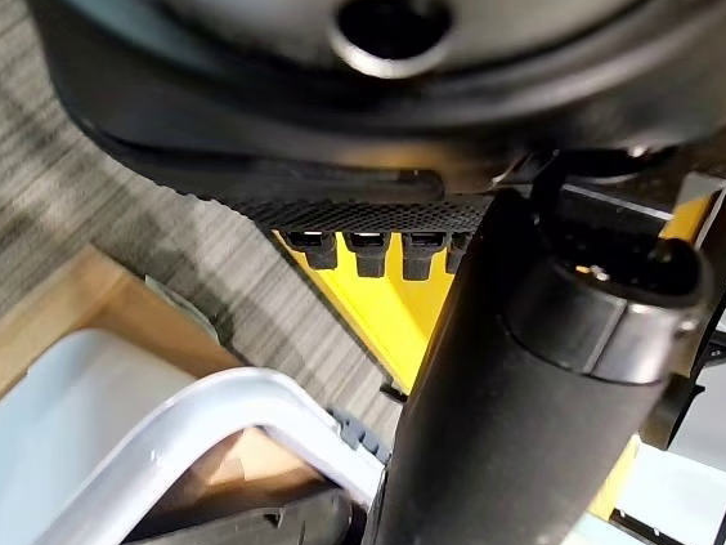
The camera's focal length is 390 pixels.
The estimated depth of the surface at 238,208 from the camera is 96 mm.
Of the pair the surface at 654,59 and the surface at 344,191, the one farther out is the surface at 344,191.
The distance between the lens and the surface at 428,430 is 73 mm.
Comparing the surface at 34,205 and the surface at 101,303, the smaller distance from the camera belongs to the surface at 101,303.
